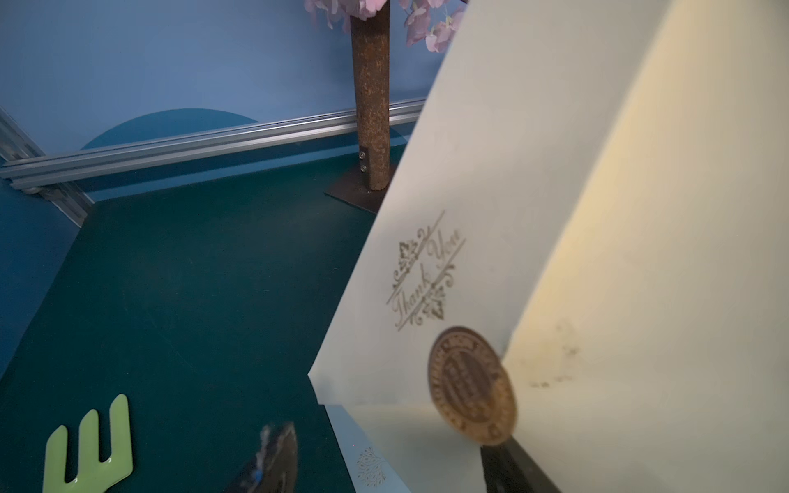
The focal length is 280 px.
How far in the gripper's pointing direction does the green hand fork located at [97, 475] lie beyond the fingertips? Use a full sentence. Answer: Depth-wise, along the approach, the green hand fork located at [97, 475] lies in front of the fingers by 8.5cm.
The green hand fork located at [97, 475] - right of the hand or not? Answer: No
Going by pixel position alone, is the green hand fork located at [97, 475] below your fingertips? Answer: Yes.
